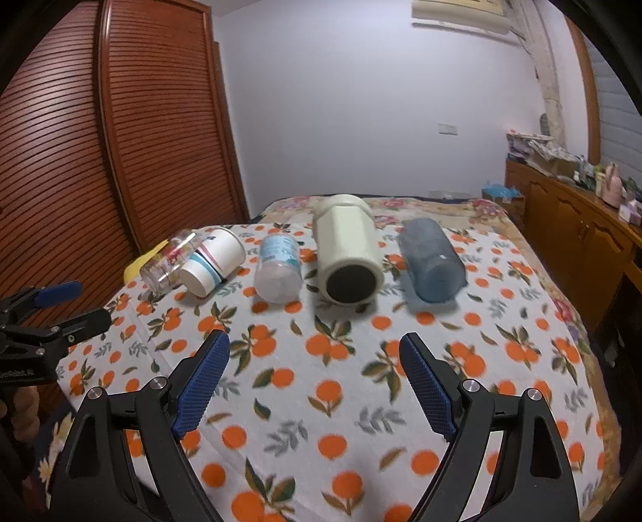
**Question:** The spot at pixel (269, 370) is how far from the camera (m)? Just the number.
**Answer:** 0.21

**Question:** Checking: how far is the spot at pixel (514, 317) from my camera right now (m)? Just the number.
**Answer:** 0.21

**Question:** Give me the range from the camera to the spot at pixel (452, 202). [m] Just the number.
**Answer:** 1.27

